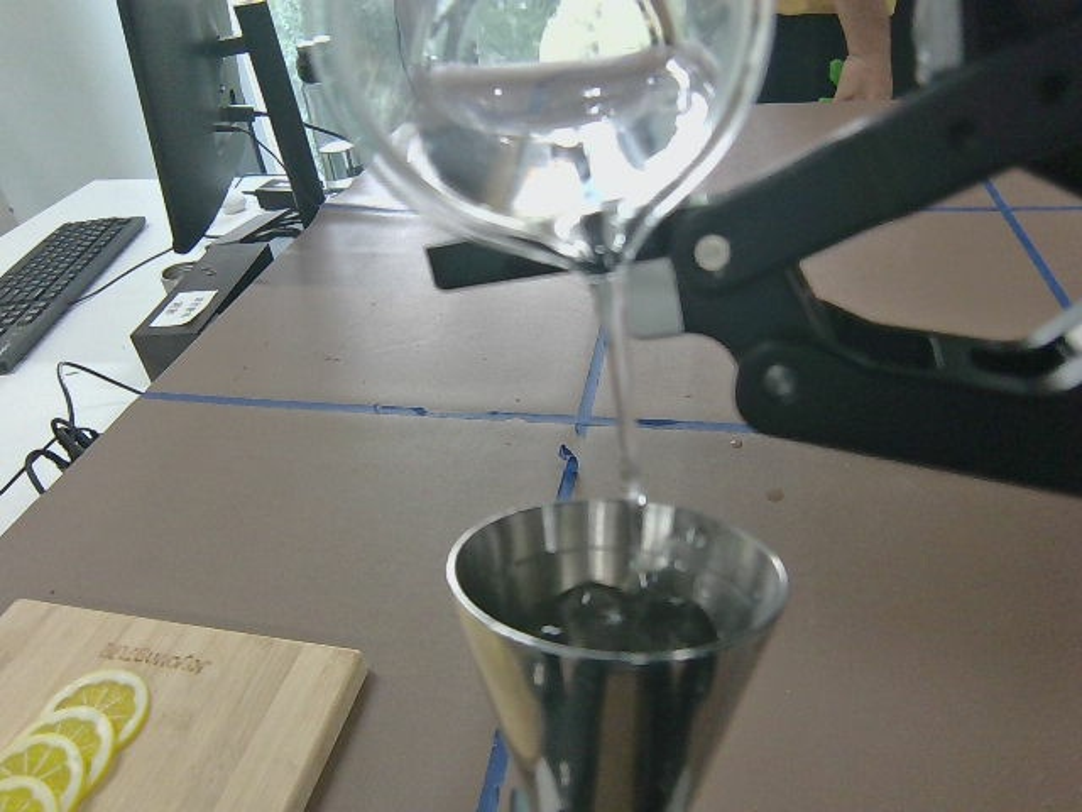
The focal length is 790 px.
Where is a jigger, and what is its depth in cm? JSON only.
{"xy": [614, 728], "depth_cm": 15.6}
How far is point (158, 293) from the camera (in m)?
1.093
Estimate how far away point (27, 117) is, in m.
2.015
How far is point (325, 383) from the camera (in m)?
0.692
